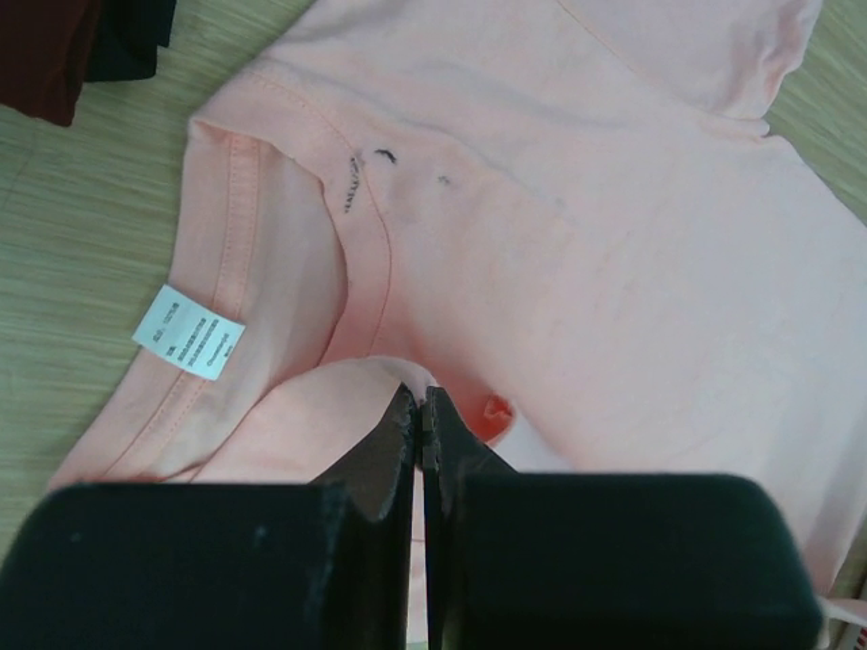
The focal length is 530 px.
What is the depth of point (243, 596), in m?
0.029
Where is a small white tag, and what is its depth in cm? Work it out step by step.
Pixel: (179, 331)
Edges: (147, 313), (229, 355)
Apparent size = √((229 − 147)² + (355 − 313)²) = 92 px
Real size ≈ 3.4 cm
Distance = focal length × real size / apparent size = 530 × 3.4 / 92 = 19.6 cm
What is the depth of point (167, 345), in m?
0.196
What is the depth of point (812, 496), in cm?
46.2
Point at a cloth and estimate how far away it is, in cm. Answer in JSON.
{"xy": [543, 203], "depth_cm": 26.8}
